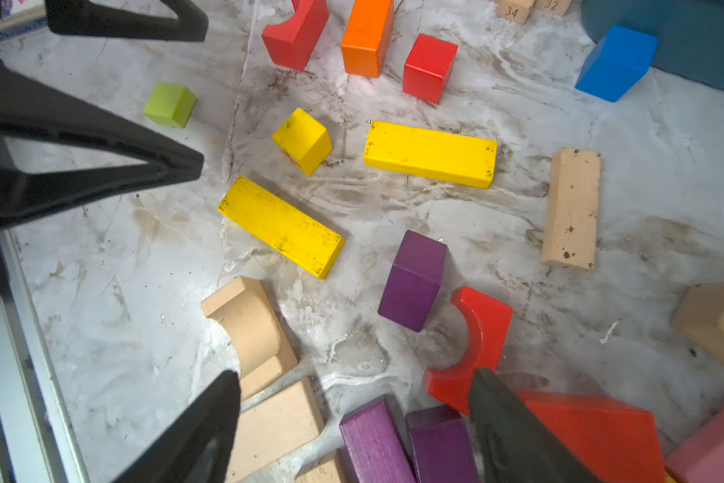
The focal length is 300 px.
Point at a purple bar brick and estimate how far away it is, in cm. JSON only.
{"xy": [412, 288], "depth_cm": 18.0}
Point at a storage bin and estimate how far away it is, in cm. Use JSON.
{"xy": [713, 52], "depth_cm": 18.9}
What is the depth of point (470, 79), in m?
0.242
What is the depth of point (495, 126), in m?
0.228
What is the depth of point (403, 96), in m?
0.245
